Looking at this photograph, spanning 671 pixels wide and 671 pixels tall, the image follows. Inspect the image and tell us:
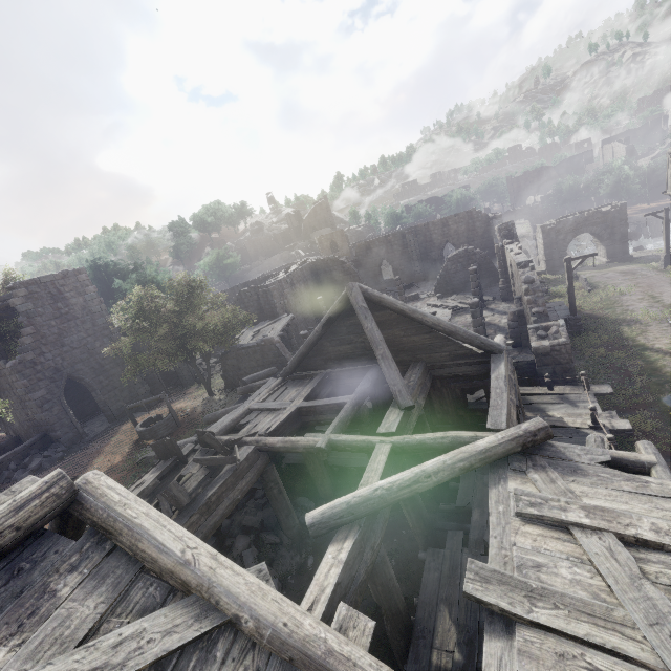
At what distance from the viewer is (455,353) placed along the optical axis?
11094 millimetres

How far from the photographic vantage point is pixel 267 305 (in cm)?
2988

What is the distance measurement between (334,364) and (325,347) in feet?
2.53

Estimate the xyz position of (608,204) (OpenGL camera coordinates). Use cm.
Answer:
(2918, 1395, -3584)

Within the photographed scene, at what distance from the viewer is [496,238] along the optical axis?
26266mm

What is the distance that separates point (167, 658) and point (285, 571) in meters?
8.12

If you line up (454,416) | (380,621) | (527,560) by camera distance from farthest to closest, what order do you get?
1. (454,416)
2. (380,621)
3. (527,560)

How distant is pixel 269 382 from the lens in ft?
47.4

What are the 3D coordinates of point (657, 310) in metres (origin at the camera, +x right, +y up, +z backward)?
(18.05, 1.38, -18.78)

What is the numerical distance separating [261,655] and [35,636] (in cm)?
195

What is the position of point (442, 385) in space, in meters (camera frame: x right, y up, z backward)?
(3.81, -1.77, -11.90)

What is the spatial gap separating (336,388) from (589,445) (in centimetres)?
863

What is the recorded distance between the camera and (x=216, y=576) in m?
3.47

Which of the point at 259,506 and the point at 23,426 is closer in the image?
the point at 259,506

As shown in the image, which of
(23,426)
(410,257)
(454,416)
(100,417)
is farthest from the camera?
(410,257)

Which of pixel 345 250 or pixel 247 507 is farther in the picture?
pixel 345 250

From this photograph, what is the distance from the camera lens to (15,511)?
3.43 m

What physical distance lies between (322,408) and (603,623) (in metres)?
7.97

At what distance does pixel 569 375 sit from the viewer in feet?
46.2

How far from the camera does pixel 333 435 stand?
347 inches

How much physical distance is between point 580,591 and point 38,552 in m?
6.20

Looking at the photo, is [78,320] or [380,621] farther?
[78,320]

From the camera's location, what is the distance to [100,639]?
2912mm
